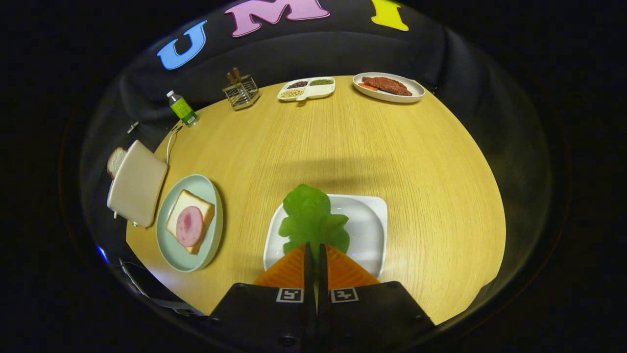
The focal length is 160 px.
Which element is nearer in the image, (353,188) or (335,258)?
(335,258)

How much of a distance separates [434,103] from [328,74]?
1.309 ft

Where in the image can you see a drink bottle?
(181,108)

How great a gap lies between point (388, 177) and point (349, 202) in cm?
7.5

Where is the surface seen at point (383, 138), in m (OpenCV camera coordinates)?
(0.117, -0.092, 0.259)

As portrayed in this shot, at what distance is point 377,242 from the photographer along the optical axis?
0.165 meters

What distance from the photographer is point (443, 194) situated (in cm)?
18.3

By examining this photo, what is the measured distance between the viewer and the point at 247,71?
1.448ft

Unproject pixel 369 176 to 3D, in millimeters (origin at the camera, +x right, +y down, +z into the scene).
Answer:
(72, -11, 220)

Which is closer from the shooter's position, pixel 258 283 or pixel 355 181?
pixel 258 283

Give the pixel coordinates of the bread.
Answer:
(171, 222)

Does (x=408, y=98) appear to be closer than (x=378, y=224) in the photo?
No

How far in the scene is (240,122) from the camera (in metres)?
0.375

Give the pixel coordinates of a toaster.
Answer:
[136,183]

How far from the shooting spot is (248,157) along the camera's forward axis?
11.19 inches

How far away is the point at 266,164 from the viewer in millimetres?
264

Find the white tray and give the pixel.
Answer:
(369, 220)

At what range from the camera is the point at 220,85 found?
0.478 metres

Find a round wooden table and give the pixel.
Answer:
(372, 146)

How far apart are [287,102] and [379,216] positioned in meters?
0.402

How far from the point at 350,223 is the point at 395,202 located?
0.067 m

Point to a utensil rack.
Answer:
(240, 91)

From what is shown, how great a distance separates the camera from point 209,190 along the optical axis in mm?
238
